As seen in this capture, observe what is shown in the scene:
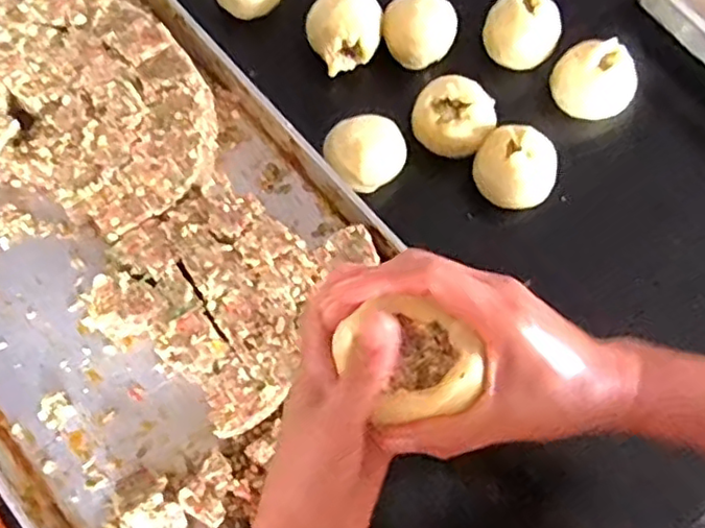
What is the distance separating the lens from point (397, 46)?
2.358 feet

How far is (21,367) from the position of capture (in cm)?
59.5

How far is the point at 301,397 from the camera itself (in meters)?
0.32

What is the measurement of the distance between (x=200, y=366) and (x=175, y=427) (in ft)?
0.27

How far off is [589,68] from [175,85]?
41.7cm

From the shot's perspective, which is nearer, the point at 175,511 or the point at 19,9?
the point at 175,511

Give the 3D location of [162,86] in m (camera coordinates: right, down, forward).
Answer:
(-0.188, -0.175, 0.639)

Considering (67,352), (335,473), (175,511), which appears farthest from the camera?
(67,352)

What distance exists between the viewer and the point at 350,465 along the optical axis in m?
0.31

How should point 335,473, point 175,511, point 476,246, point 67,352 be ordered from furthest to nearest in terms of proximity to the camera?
point 476,246 > point 67,352 > point 175,511 > point 335,473

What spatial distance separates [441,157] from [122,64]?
336mm

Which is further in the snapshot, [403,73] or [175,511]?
[403,73]

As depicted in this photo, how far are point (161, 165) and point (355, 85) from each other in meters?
0.25

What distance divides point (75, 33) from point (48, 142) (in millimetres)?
128

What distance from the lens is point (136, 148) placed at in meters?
0.62

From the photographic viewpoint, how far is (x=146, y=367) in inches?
24.01

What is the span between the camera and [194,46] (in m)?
0.69

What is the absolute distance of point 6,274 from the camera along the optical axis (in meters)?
0.62

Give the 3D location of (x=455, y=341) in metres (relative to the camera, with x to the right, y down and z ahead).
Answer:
(0.049, 0.038, 0.326)

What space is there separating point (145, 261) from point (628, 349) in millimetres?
402

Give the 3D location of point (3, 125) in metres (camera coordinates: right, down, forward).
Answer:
(-0.337, -0.134, 0.611)

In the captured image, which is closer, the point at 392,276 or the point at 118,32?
the point at 392,276

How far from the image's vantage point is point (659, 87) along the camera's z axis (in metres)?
0.78
